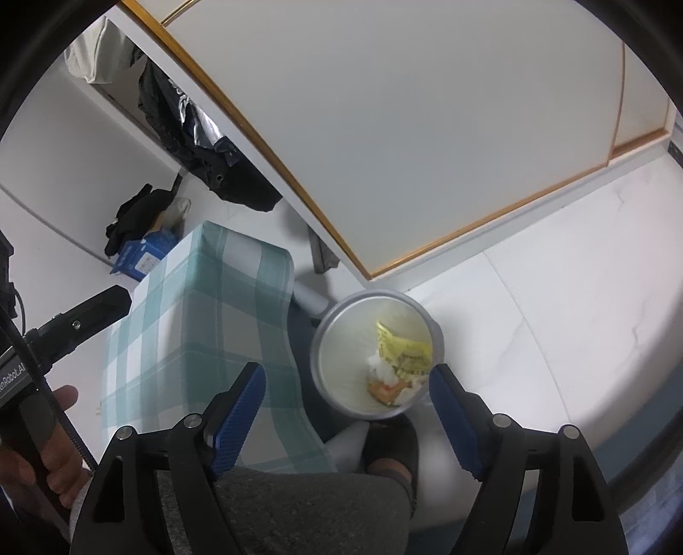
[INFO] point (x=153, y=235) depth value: 44.4 in
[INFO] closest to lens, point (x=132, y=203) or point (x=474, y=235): Point (x=474, y=235)
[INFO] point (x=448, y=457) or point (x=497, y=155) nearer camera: Point (x=497, y=155)
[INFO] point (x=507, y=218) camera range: 17.6 in
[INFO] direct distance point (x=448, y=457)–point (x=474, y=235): 17.6 in
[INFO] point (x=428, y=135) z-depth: 11.0 in
